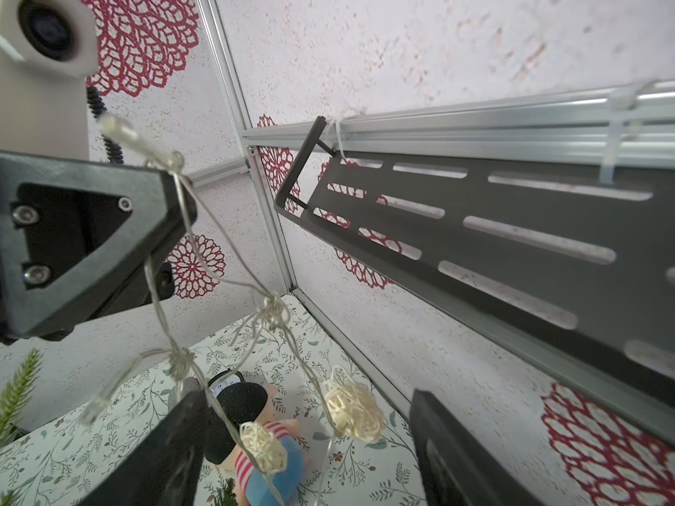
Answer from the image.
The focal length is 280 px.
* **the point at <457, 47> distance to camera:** 22.0 cm.
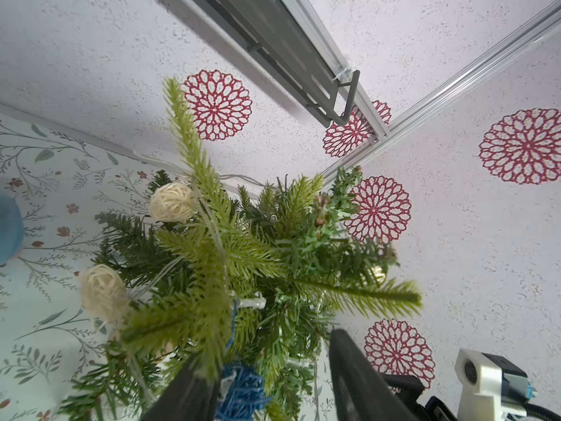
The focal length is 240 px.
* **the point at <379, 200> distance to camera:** 73.0 cm.
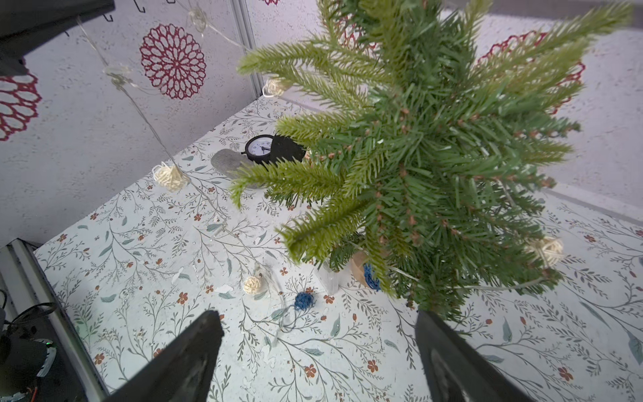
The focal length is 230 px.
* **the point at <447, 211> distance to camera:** 19.5 cm.
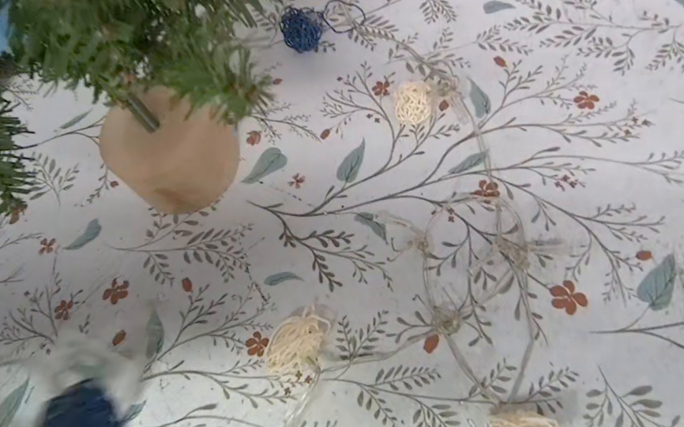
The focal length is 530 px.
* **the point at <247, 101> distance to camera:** 19.0 cm.
